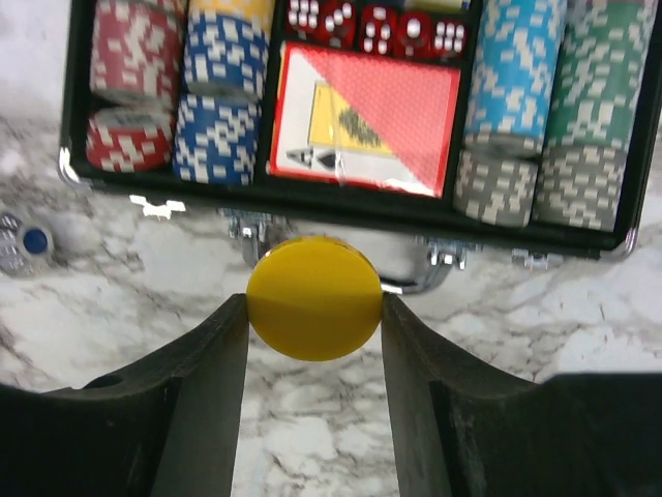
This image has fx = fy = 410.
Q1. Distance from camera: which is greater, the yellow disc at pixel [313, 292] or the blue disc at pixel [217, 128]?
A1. blue disc

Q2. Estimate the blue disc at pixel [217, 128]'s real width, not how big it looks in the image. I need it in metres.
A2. 0.038

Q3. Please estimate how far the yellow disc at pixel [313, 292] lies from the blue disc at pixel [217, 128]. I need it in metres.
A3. 0.095

